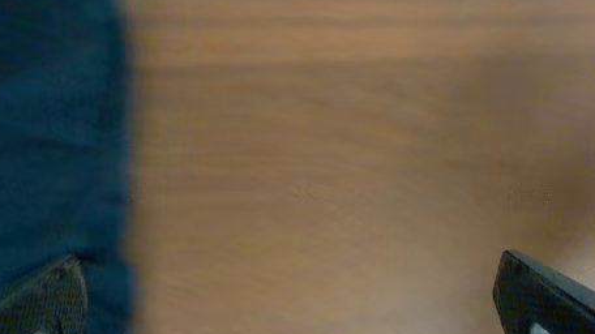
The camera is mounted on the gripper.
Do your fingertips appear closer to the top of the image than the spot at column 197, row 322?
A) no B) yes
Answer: B
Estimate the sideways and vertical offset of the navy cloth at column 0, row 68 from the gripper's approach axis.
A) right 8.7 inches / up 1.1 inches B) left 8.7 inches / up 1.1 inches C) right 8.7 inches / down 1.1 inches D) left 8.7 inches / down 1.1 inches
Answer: D
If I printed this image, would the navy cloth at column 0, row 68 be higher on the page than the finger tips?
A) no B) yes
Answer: B
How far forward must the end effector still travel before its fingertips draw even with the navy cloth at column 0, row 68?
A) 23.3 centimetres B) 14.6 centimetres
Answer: A
